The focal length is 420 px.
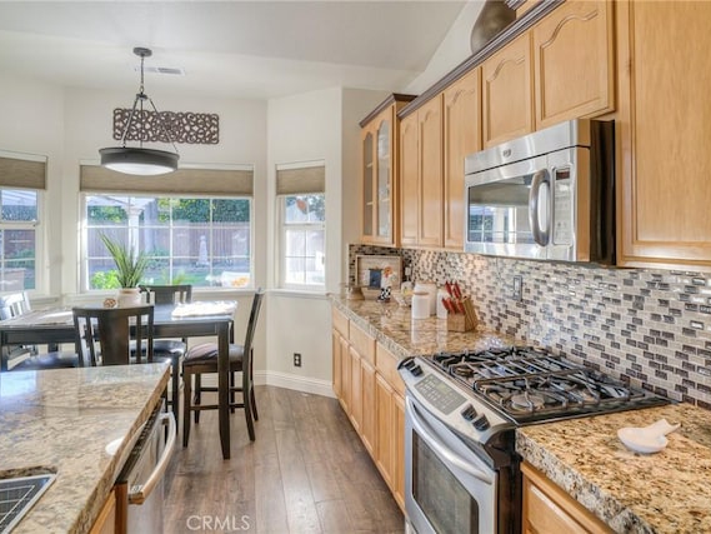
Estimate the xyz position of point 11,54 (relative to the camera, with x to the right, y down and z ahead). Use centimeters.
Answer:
(-267, -165, 317)

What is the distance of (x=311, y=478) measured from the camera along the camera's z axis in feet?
8.20

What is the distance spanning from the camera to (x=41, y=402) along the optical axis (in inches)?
47.1

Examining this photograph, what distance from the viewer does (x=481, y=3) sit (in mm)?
2706

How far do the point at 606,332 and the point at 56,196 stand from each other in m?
4.43

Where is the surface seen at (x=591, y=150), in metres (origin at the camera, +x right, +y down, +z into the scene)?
(0.71, -0.35, 1.28)

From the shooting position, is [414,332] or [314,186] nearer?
[414,332]

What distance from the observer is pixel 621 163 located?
1.24 m

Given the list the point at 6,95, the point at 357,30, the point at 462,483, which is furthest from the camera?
the point at 6,95

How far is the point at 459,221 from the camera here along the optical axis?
2.17m

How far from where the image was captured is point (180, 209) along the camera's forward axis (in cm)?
413

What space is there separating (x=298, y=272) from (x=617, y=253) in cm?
320

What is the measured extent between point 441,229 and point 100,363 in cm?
224

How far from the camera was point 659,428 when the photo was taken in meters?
1.06

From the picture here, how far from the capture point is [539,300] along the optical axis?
6.50ft

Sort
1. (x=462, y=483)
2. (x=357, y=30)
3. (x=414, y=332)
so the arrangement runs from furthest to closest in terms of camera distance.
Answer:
(x=357, y=30), (x=414, y=332), (x=462, y=483)

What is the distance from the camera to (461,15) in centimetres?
288

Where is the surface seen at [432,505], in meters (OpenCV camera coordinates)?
(0.29, 0.90, 1.59)

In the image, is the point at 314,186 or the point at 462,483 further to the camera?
the point at 314,186

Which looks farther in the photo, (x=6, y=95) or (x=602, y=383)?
(x=6, y=95)

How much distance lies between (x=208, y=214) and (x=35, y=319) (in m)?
1.80

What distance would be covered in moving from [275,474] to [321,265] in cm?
197

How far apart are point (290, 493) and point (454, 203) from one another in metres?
1.85
